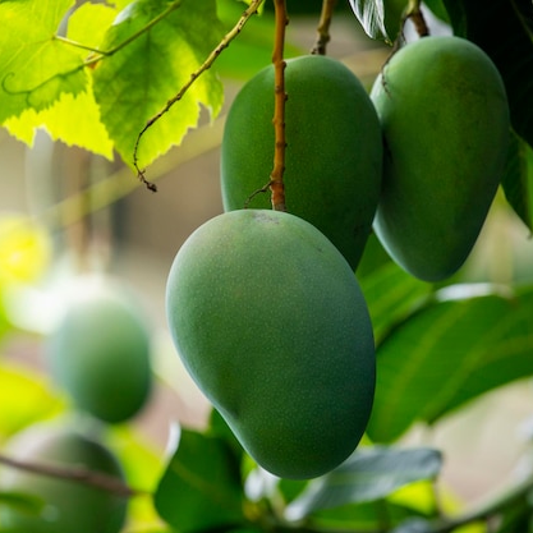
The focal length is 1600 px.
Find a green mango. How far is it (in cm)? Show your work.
Location: (274, 338)
Edge pixels: (223, 215), (330, 468)
Size in the image = √((330 - 223)² + (468 - 215)²) = 275 px
Actual size ≈ 10.7 cm
Distance = focal length × actual size / size in the image = 1600 × 10.7 / 275 = 62.3 cm
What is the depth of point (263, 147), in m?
0.67
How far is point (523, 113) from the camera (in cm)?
75.8
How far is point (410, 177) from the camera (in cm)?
69.0
